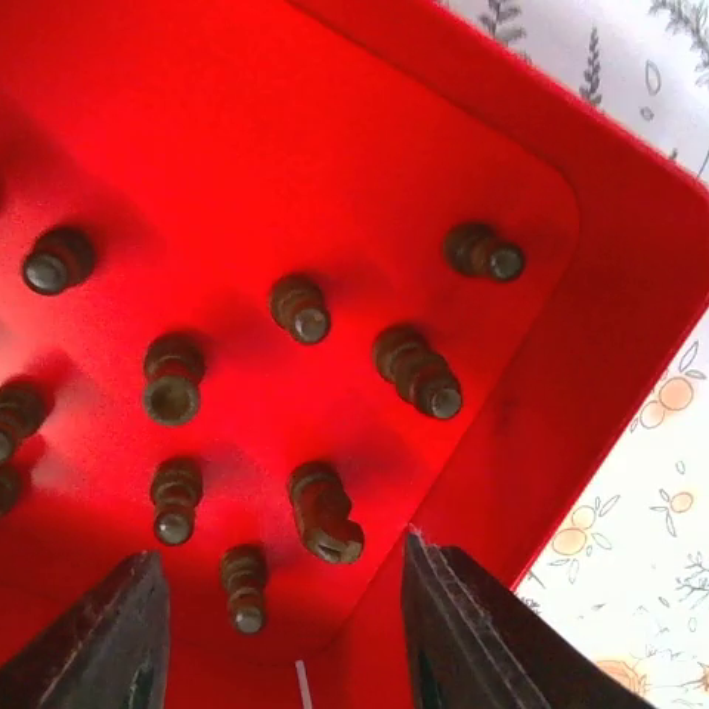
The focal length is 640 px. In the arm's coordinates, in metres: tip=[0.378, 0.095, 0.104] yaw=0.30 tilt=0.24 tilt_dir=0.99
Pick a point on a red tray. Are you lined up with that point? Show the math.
Red tray: at (603, 192)
Going straight down, the gripper lands at: (243, 387)
Offset right in the image ~ 0.092 m
Offset up in the image ~ 0.052 m
Image right, in the arm's axes = (cos(yaw), sin(yaw)) = (cos(0.30), sin(0.30)) = (0.955, 0.296)
Image up, in the arm's axes = (-sin(yaw), cos(yaw)) = (-0.296, 0.955)
Move = offset right * image right + offset up * image up = 0.092 * (0.955, 0.296) + 0.052 * (-0.296, 0.955) = (0.072, 0.077) m
Target = tip + move = (0.378, 0.095) + (0.072, 0.077) = (0.450, 0.172) m
Length of the move = sqrt(0.072**2 + 0.077**2) = 0.105 m
Lined up (within 0.02 m)? 0.105 >= 0.02, so no
